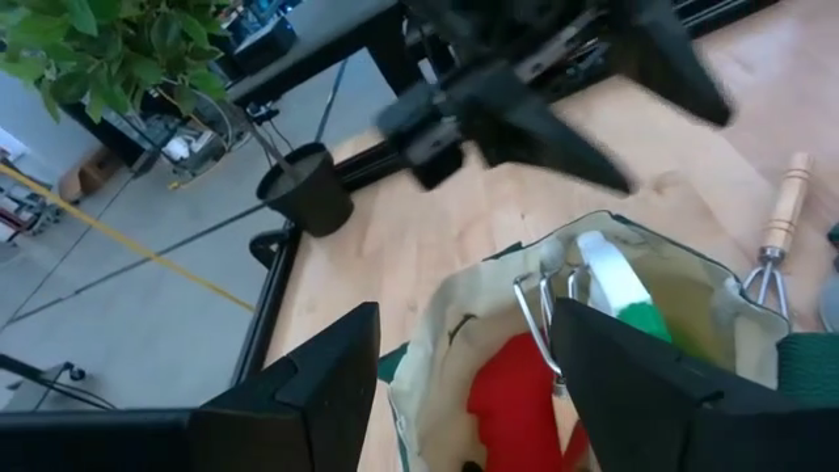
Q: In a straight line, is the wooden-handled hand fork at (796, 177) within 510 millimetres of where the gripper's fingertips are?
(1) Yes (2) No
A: (1) Yes
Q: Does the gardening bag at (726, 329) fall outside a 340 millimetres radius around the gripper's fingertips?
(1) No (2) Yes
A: (1) No
